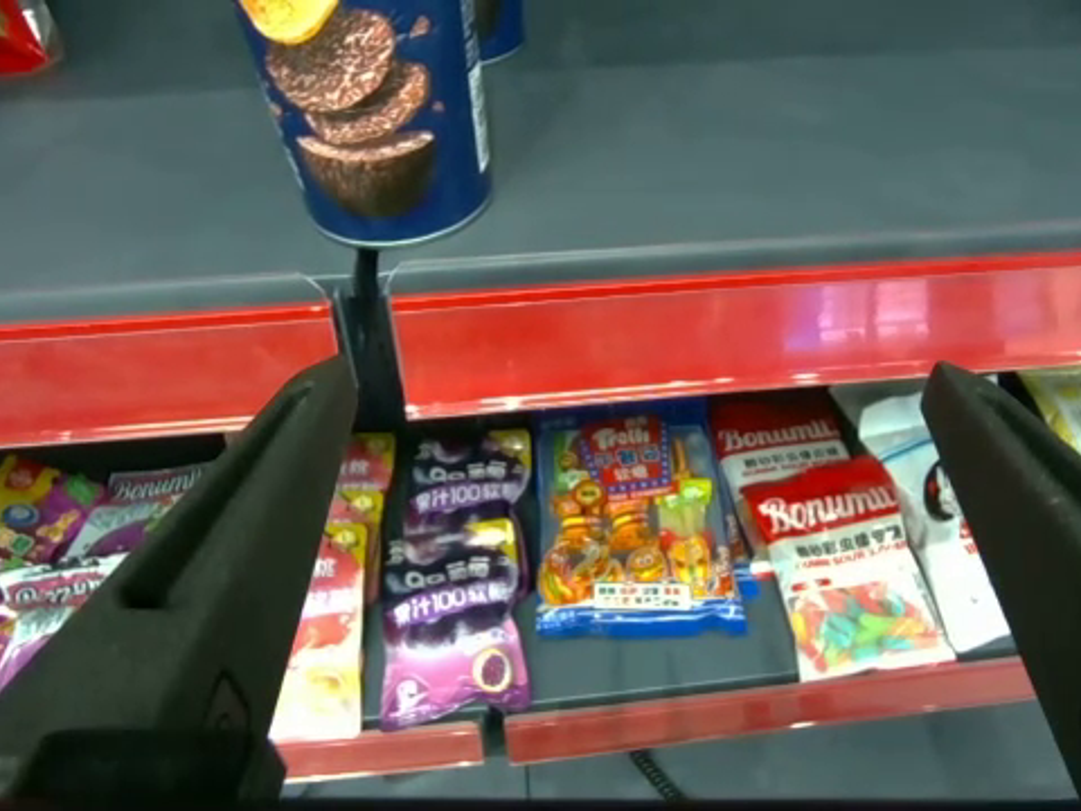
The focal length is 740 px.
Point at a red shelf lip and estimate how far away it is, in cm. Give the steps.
Location: (703, 334)
Edge pixels: (850, 265), (858, 379)
Apparent span = √((858 - 850)² + (379 - 265)²) = 114 px
Physical span ≈ 3.9 cm
Depth = focal length × physical span / apparent span = 740 × 3.9 / 114 = 25.3 cm
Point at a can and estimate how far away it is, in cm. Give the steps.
Location: (368, 64)
Edge pixels: (280, 127), (482, 106)
Apparent span = √((482 - 280)² + (127 - 106)²) = 203 px
Physical span ≈ 6.1 cm
Depth = focal length × physical span / apparent span = 740 × 6.1 / 203 = 22.2 cm
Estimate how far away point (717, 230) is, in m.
0.245
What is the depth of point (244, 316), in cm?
23.1
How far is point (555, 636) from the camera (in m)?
0.576
